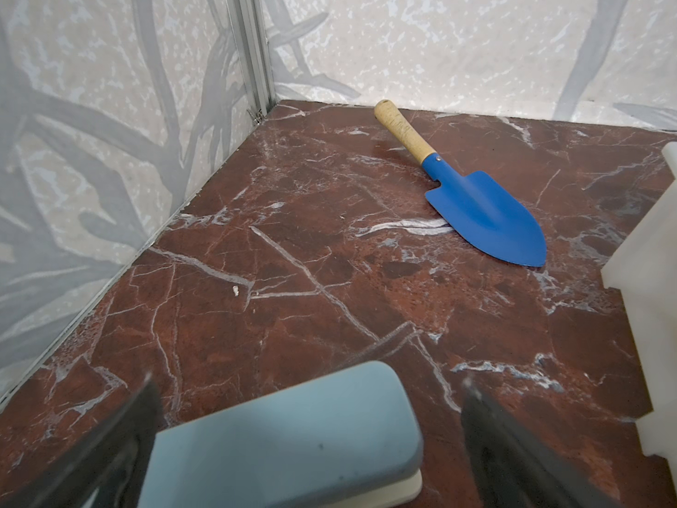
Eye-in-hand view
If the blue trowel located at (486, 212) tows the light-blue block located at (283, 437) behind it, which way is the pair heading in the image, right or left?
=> Right.
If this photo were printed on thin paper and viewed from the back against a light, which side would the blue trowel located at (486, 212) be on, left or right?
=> Left.
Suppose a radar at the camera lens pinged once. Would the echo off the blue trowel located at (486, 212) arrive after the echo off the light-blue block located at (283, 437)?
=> Yes.
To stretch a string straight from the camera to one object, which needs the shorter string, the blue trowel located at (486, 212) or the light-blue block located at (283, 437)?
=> The light-blue block.
